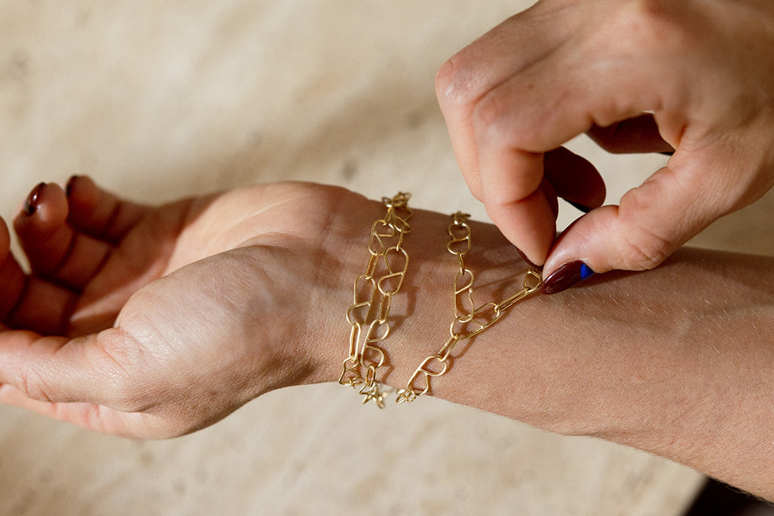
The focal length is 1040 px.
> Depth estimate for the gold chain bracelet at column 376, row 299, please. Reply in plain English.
The z-distance from the camera to the gold chain bracelet at column 376, row 299 is 295 mm.
